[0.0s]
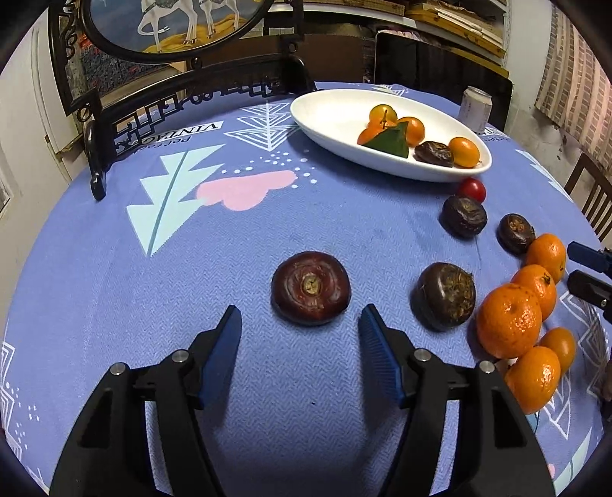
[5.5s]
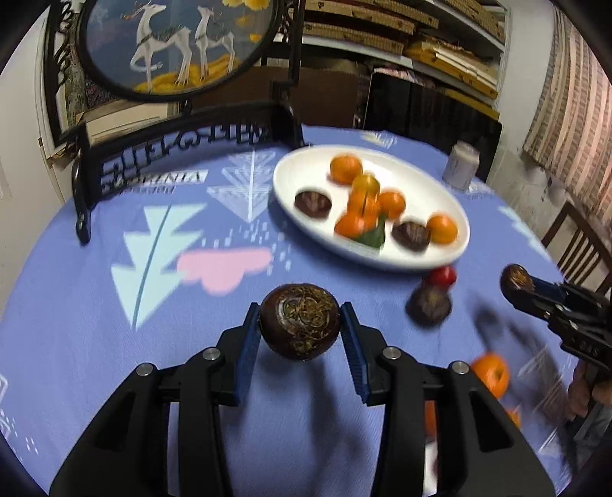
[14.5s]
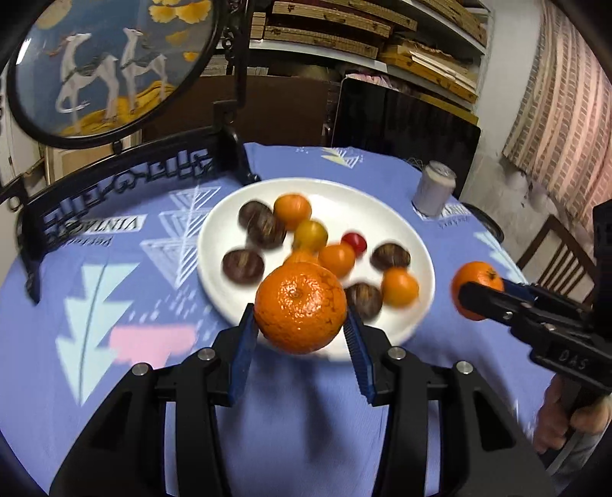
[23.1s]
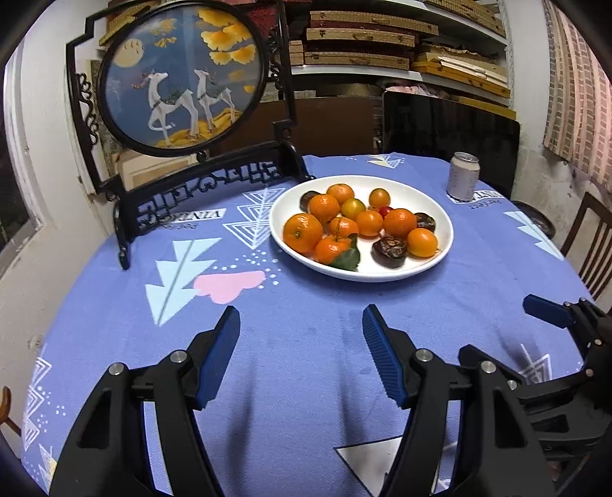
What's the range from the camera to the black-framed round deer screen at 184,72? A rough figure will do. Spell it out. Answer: twenty-seven centimetres
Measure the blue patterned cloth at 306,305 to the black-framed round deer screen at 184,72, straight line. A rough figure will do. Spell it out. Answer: forty centimetres
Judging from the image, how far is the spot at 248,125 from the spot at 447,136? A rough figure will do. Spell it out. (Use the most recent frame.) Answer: one hundred centimetres
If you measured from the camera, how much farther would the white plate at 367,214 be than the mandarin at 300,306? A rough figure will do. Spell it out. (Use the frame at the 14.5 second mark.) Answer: twenty-two centimetres
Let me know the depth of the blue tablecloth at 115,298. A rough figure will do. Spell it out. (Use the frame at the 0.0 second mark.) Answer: twelve centimetres
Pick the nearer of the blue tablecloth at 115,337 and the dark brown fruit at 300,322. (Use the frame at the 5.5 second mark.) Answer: the dark brown fruit
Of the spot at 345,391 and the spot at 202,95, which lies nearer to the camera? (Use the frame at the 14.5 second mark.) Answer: the spot at 345,391
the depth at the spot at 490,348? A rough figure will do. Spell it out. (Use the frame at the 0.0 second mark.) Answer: nine centimetres
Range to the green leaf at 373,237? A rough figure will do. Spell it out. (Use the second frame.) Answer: nineteen centimetres
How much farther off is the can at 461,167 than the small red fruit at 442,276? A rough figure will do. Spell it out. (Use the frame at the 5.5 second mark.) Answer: seventeen centimetres
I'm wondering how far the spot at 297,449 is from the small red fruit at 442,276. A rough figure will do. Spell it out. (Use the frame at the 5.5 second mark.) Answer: nineteen centimetres
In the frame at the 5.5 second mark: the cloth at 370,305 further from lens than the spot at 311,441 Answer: yes
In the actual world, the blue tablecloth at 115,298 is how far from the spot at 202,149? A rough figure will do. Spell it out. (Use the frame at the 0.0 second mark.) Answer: twenty centimetres
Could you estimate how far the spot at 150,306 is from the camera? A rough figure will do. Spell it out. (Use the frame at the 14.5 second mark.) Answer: nineteen centimetres
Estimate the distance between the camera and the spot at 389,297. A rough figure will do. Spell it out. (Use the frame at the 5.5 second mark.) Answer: twenty centimetres
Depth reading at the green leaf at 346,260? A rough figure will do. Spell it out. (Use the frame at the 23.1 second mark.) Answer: twenty-three centimetres
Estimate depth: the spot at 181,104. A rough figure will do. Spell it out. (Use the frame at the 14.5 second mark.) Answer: seventy-seven centimetres
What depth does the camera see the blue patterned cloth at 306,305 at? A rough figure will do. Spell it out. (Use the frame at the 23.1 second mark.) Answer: twenty-four centimetres
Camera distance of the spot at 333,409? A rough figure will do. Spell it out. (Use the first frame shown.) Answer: nine centimetres
